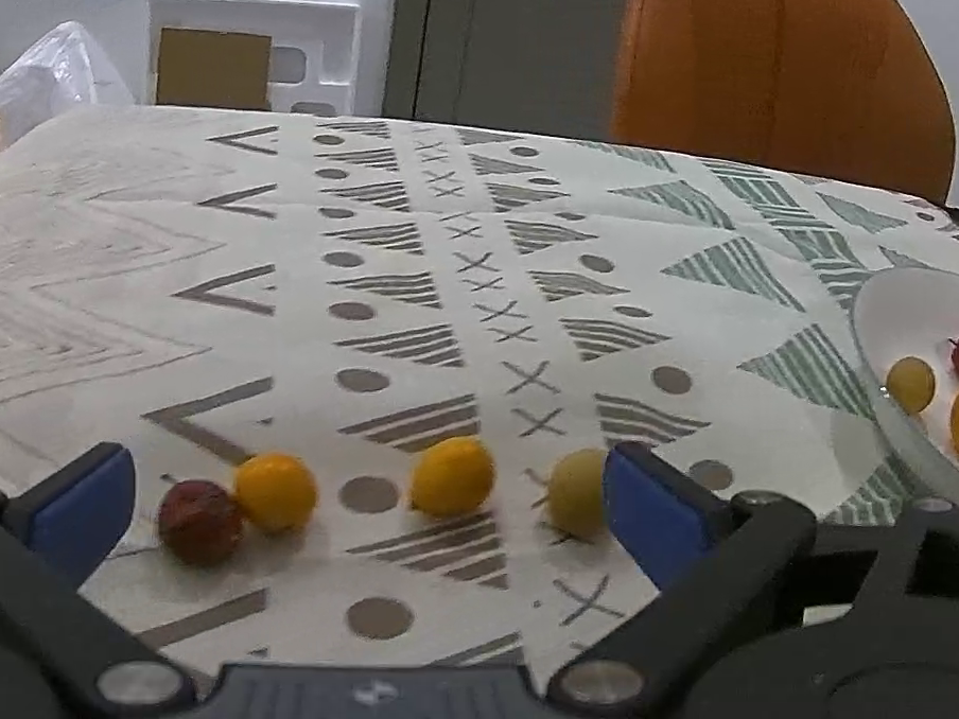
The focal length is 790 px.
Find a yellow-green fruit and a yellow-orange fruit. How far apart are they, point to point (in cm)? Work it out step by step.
Yellow-green fruit: at (577, 491), depth ≈ 23.0 cm
Yellow-orange fruit: at (452, 477), depth ≈ 23.3 cm
Offset in the image plane ≈ 3.9 cm
Depth offset = 23.3 − 23.0 = 0.3 cm
Distance = √(offset in the image plane² + depth offset²) = √(3.9² + 0.3²) = 3.9 cm
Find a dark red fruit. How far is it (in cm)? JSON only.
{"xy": [201, 523], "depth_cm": 20.6}
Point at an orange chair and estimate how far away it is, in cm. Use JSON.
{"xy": [784, 56], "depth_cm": 76.9}
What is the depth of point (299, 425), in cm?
25.8
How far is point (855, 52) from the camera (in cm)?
75.7
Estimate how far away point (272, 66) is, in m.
1.660
